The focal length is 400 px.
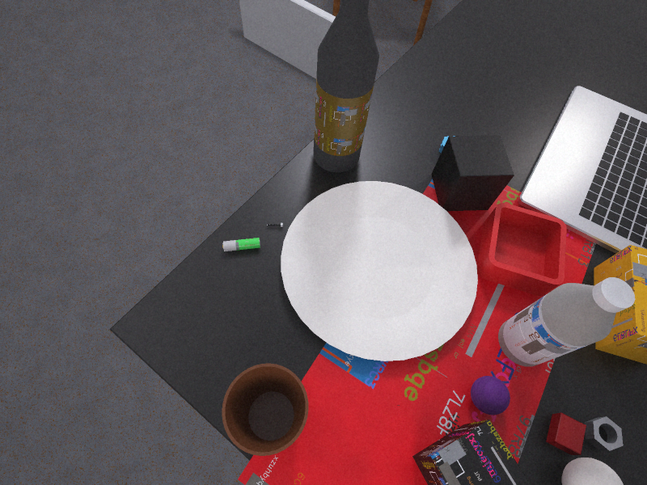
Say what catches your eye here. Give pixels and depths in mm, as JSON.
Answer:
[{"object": "nut", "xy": [610, 430], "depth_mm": 473}, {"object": "box", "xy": [471, 172], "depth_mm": 540}, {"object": "tray", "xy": [522, 250], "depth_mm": 586}, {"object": "bottle", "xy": [564, 321], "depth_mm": 403}]

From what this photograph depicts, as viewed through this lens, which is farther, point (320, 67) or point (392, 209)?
point (392, 209)

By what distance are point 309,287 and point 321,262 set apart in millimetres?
44

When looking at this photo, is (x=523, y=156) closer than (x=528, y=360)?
No

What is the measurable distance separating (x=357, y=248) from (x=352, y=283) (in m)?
0.054

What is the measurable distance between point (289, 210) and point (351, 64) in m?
0.225

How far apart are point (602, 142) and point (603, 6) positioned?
1.440ft

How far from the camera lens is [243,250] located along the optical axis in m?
0.568

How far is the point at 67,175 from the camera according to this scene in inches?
56.53

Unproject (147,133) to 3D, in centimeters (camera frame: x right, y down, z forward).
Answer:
(-67.5, -41.7, 154.5)

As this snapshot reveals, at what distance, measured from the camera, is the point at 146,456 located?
1041mm

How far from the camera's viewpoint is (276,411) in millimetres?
467

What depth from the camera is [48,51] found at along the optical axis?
1.731 m

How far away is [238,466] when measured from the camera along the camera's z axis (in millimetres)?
1042

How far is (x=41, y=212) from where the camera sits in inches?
53.54

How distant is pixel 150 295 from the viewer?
53.0cm

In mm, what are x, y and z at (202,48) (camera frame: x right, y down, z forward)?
(-537, -860, 1788)
